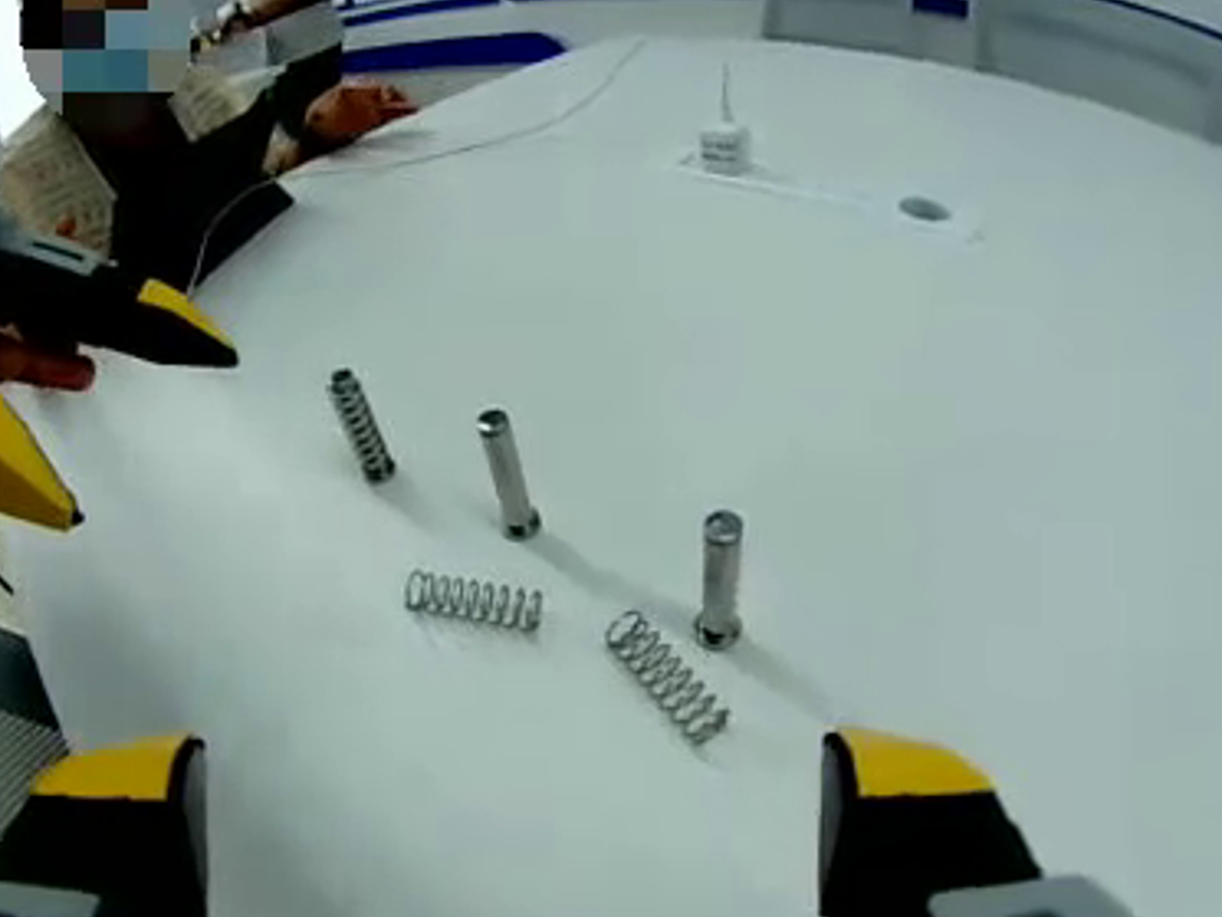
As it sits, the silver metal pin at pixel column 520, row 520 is 0.06 meters tall.
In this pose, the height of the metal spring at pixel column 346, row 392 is 0.05 meters.
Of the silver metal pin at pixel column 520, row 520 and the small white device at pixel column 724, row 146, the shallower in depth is the silver metal pin.
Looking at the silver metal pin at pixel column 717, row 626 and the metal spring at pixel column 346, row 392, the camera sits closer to the silver metal pin.
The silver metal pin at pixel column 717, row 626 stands 0.06 meters high.
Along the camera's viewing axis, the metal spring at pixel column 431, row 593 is 0.26 meters out.
